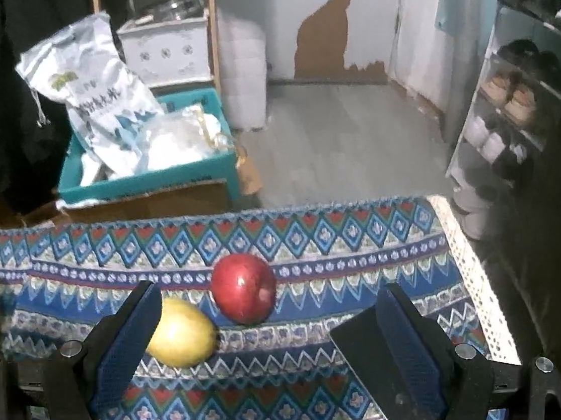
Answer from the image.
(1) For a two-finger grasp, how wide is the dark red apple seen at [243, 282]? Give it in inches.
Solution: approximately 2.6 inches
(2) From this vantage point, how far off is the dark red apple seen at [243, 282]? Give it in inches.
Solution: approximately 11.4 inches
